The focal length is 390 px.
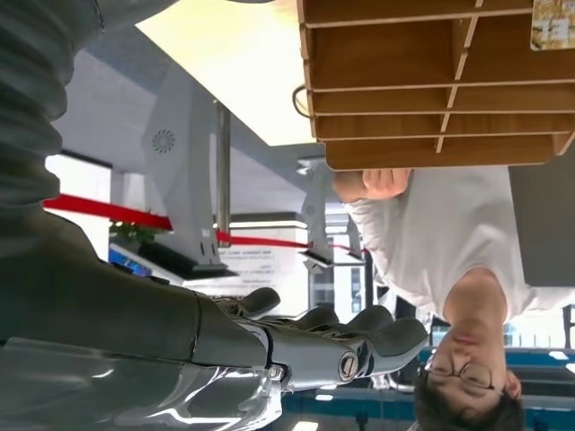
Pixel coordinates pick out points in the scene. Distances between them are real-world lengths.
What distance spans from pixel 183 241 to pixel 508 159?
135.2 centimetres

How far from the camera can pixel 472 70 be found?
0.253 metres

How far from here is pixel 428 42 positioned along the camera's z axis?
265mm

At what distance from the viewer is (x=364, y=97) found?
0.939 ft

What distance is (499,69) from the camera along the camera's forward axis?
0.249 m

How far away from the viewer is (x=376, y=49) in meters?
0.272

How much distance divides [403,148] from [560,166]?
0.550 feet

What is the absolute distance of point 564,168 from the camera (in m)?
0.352

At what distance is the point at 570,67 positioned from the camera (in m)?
0.240

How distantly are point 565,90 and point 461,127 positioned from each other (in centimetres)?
7.4

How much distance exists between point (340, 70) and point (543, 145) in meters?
0.180

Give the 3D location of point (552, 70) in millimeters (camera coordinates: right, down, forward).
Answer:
(176, -97, 242)

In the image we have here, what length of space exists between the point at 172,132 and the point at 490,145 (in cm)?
142.1

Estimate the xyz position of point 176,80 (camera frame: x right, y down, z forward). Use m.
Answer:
(-0.436, -0.537, 1.584)

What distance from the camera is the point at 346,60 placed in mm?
274

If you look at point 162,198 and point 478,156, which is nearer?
point 478,156

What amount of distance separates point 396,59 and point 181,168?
4.451ft

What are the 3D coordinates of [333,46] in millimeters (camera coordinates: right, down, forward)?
(34, -122, 279)

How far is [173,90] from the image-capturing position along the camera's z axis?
158.3cm

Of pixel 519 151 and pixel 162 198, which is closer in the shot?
pixel 519 151
